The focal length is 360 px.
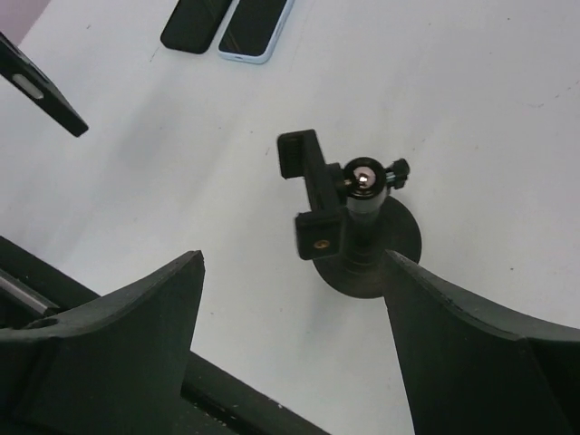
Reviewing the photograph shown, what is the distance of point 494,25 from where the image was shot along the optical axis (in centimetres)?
41.4

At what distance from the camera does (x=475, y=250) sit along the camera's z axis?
1.147 ft

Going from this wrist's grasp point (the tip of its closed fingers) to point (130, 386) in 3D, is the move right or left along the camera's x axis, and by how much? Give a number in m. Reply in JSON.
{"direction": "left", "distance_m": 0.039}

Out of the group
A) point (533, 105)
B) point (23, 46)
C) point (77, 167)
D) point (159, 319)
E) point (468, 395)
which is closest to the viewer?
point (468, 395)

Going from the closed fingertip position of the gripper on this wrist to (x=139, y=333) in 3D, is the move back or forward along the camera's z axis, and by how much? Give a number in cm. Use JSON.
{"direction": "back", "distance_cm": 5.9}

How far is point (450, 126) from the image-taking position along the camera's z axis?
39.0 cm

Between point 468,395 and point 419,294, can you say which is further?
point 419,294

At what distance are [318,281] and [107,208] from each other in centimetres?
28.1

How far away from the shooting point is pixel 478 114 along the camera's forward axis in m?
0.388

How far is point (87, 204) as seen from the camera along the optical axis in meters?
0.450

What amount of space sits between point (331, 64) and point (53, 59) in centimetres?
42.7

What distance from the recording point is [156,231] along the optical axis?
0.421 m

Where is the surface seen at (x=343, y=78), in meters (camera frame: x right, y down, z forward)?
(0.061, -0.173, 0.432)

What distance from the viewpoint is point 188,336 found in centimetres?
12.9

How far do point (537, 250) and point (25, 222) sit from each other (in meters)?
0.601

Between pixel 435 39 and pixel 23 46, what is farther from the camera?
pixel 23 46

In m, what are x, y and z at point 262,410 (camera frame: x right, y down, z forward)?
(-0.031, 0.188, 0.348)

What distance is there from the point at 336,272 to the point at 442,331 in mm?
273

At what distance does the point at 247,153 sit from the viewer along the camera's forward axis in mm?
427

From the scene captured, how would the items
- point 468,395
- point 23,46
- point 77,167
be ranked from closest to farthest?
point 468,395 < point 77,167 < point 23,46

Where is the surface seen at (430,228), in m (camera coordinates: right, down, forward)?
(0.141, 0.009, 0.363)

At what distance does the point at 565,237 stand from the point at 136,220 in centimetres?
46.3

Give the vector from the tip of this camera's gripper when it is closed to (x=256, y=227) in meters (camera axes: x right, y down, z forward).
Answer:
(-0.041, -0.008, 0.249)

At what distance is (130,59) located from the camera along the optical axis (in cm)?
50.5

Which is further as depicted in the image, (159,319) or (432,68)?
(432,68)

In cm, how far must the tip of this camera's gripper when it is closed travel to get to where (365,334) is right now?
23.1

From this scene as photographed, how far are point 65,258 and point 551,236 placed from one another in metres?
0.542
